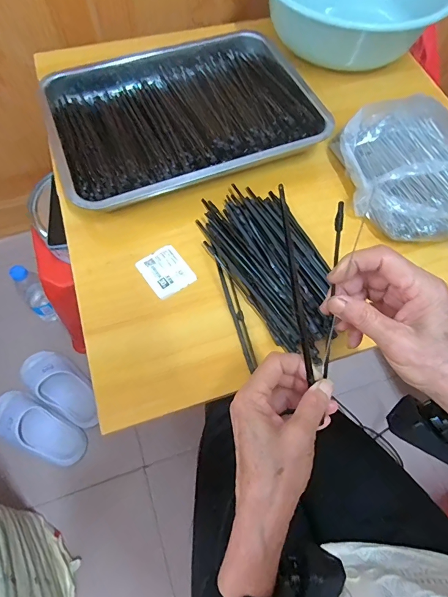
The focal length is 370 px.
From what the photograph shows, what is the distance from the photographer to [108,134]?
480 millimetres

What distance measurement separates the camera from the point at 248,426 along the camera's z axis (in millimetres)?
259

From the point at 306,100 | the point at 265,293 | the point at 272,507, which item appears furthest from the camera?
the point at 306,100

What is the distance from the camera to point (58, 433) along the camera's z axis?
0.800m

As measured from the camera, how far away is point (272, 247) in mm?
421

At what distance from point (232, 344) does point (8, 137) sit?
0.713m

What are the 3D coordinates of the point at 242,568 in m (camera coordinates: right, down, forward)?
(0.012, 0.171, 0.233)

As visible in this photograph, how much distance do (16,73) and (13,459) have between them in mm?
759

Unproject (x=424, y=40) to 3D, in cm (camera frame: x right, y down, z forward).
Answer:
(41.2, -53.1, 75.6)

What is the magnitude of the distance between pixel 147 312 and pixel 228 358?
4.00 inches

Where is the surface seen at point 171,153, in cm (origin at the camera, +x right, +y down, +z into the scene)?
(-6.6, -18.3, 46.7)

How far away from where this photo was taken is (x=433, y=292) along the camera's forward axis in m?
0.244

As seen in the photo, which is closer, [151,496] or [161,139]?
[161,139]

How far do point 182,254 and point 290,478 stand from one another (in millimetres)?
275

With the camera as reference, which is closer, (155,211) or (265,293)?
(265,293)

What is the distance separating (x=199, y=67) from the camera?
21.51 inches

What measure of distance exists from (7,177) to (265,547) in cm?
93.3

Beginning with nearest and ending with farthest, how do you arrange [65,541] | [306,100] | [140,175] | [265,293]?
[265,293] → [140,175] → [306,100] → [65,541]

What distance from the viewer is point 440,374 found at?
243 millimetres

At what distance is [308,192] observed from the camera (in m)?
0.485

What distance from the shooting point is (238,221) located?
431 millimetres

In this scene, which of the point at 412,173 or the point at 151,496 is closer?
the point at 412,173

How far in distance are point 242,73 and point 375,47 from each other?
21.2 cm
